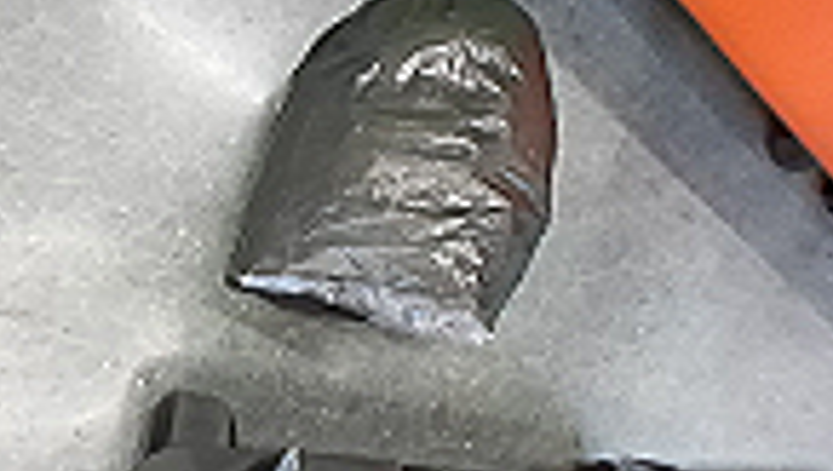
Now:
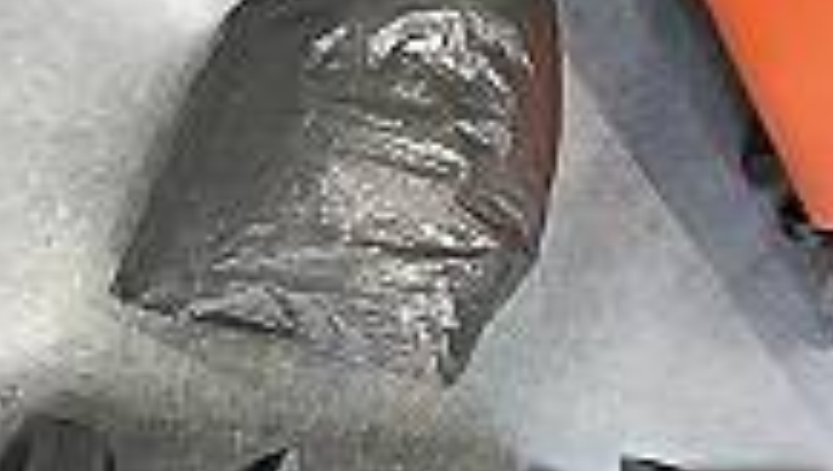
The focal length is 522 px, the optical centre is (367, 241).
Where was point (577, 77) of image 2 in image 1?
[584, 88]
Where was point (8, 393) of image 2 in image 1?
[149, 375]
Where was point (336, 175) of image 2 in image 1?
[381, 163]
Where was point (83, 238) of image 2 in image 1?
[198, 253]
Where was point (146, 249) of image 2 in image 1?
[252, 237]
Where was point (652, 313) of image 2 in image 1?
[699, 296]
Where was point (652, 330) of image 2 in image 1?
[702, 313]
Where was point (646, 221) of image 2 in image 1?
[676, 209]
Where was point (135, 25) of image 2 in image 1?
[225, 91]
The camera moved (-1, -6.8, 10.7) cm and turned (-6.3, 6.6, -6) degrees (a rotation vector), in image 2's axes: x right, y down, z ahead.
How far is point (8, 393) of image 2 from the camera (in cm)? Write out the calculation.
Match in image 1: (149, 375)
Lens distortion: small
Corrected for the turn = (149, 375) rotated by (6.3, -6.6, 6) degrees = (69, 294)
Disparity in y = 294 - 393 = -99 px
Pixels from centre = 294 - 241 = 53 px
Depth = (focal length * move down - pixels from centre * move ahead) / disparity = (522 * (-6.8) - 53 * 10.7) / (-99) = (-3549.6 - 567.1) / (-99) = -4116.7 / (-99) = 41.6 cm
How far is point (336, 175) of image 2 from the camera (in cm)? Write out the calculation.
Match in image 1: (381, 163)
Lens distortion: small
Corrected for the turn = (381, 163) rotated by (6.3, -6.6, 6) degrees = (332, 102)
Disparity in y = 102 - 175 = -73 px
Pixels from centre = 102 - 241 = -139 px
Depth = (focal length * move down - pixels from centre * move ahead) / disparity = (522 * (-6.8) - (-139) * 10.7) / (-73) = (-3549.6 - (-1487.3)) / (-73) = -2062.3 / (-73) = 28.3 cm
